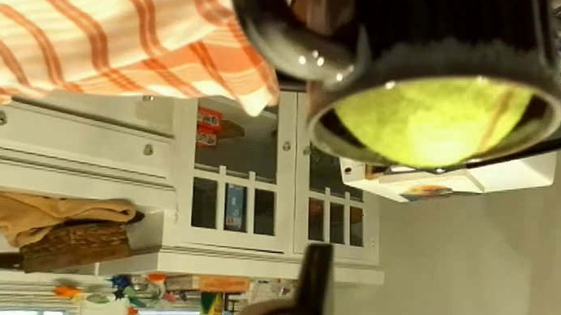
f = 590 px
Question: distance camera the ball at pixel 433,122
Tell me briefly.
Answer: Depth: 0.16 m.

Question: I want to know how far the point at 178,249 is from the point at 59,99. Tell me briefly.
Answer: 0.64 m or so.

